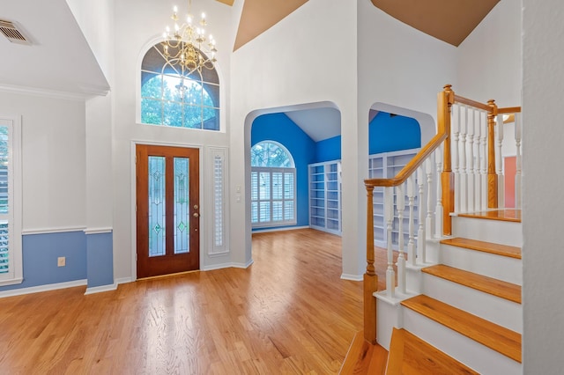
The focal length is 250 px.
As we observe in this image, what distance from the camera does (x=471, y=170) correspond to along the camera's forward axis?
231cm

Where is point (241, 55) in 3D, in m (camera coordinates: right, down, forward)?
(-0.70, -2.26, 4.27)

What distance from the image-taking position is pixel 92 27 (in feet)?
8.16

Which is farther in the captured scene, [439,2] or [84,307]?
[439,2]

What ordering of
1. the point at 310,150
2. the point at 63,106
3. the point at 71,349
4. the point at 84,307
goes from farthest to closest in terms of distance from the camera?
the point at 310,150 → the point at 63,106 → the point at 84,307 → the point at 71,349

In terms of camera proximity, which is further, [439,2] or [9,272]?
[439,2]

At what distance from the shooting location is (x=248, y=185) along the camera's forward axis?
4.32 metres

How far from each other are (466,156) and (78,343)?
3863 mm

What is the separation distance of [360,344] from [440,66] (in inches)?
189

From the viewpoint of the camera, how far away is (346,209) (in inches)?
142

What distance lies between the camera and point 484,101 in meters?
4.42

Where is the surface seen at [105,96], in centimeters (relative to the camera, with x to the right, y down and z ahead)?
(-238, -123, 338)

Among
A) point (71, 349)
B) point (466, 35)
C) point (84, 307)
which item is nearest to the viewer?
point (71, 349)

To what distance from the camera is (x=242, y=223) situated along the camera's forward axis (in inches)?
165

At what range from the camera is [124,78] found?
3.59m

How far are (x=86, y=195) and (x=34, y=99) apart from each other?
1.44 m

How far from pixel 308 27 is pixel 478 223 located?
345 centimetres

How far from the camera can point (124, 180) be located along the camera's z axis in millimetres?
3592

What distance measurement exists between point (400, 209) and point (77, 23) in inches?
118

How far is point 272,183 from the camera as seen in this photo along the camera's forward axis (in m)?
7.74

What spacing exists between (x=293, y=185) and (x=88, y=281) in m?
5.75

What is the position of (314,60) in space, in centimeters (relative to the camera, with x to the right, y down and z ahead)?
(48, -191, 377)

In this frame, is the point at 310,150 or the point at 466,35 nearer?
the point at 466,35
